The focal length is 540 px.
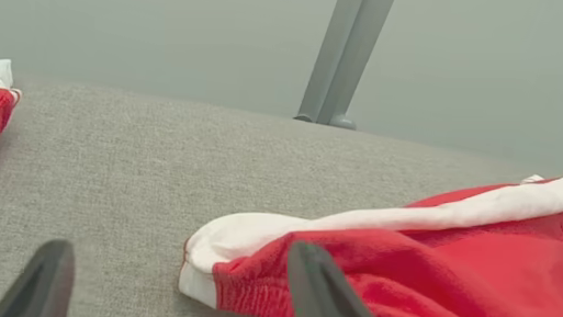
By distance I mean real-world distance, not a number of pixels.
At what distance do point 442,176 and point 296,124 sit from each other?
0.361 feet

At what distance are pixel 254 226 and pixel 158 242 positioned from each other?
0.170ft

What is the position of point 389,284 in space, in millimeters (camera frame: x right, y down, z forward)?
(37, 44, 193)

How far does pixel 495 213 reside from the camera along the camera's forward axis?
11.59 inches

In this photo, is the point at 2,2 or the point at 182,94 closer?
the point at 2,2

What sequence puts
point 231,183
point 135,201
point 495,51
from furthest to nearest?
point 495,51 > point 231,183 > point 135,201

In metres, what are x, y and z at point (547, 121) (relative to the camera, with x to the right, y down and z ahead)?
(0.376, -0.049, 0.878)

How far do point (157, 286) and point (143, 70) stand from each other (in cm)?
53.5

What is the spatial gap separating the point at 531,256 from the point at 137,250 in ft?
0.605

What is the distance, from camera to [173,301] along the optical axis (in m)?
0.209

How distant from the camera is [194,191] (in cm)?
28.2

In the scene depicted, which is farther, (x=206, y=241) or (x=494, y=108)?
(x=494, y=108)

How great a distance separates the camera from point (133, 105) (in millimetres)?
363

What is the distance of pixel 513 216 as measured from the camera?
0.307 meters

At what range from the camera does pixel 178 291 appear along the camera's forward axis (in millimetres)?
215

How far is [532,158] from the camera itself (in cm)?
91.1

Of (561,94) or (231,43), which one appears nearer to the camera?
(231,43)

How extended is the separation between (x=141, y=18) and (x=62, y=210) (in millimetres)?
485

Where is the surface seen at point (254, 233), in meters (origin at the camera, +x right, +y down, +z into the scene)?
(-0.010, 0.029, 0.206)

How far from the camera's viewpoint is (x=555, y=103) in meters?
0.865

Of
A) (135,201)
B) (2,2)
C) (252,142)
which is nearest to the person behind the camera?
(135,201)

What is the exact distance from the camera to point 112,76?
2.285 ft

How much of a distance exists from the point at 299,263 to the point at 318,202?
21.0cm
